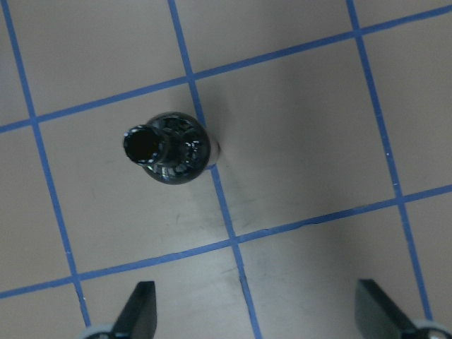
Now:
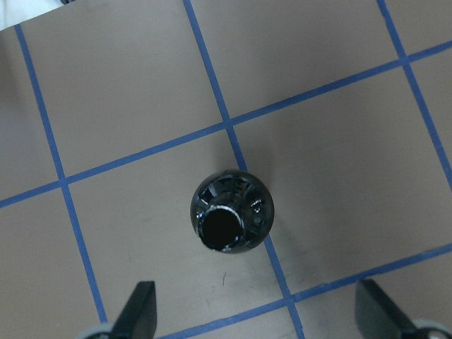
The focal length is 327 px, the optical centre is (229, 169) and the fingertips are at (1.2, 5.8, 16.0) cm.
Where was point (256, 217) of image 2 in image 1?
[193, 154]
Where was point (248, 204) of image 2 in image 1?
[185, 141]
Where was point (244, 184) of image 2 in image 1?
[186, 126]
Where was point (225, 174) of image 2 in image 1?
[172, 115]
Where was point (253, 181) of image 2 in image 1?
[196, 126]
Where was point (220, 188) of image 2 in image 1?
[164, 124]
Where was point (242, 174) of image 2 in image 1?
[188, 118]
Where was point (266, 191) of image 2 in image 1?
[204, 136]
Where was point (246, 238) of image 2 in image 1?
[186, 170]
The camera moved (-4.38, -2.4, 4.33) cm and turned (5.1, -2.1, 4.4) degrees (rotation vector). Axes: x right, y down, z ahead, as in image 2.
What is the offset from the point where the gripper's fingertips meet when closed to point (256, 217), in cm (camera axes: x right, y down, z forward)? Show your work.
In image 1: (193, 154)
Lens distortion: small
Without the rotation = (193, 154) rotated by (-5.1, 2.1, -4.4) degrees = (205, 185)
Parallax in x = 205 − 256 = -51 px
Pixels from centre = 205 − 229 = -24 px
Depth = (focal length × move right − pixels from centre × move ahead) / parallax = (327 × (-4.38) − (-24) × 4.33) / (-51) = (-1432.26 − (-103.92)) / (-51) = -1328.34 / (-51) = 26.0 cm
Right of the camera = (x − centre x) × depth / focal length = (256 − 229) × 26.0 / 327 = 2.1 cm
Down from the camera = (y − centre y) × depth / focal length = (217 − 169) × 26.0 / 327 = 3.8 cm
Offset = (right, down, depth) − fingertips = (2.1, 3.8, 26.0) − (1.2, 5.8, 16.0) = (0.9, -2.0, 10.0) cm
Between the fingers? no
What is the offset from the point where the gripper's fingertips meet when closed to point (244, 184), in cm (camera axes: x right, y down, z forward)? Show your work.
In image 1: (186, 126)
Lens distortion: small
Without the rotation = (186, 126) rotated by (-5.1, 2.1, -4.4) degrees = (196, 158)
Parallax in x = 196 − 244 = -48 px
Pixels from centre = 196 − 229 = -33 px
Depth = (focal length × move right − pixels from centre × move ahead) / parallax = (327 × (-4.38) − (-33) × 4.33) / (-48) = (-1432.26 − (-142.89)) / (-48) = -1289.37 / (-48) = 26.9 cm
Right of the camera = (x − centre x) × depth / focal length = (244 − 229) × 26.9 / 327 = 1.2 cm
Down from the camera = (y − centre y) × depth / focal length = (184 − 169) × 26.9 / 327 = 1.2 cm
Offset = (right, down, depth) − fingertips = (1.2, 1.2, 26.9) − (1.2, 5.8, 16.0) = (0.0, -4.6, 10.9) cm
Between the fingers? no
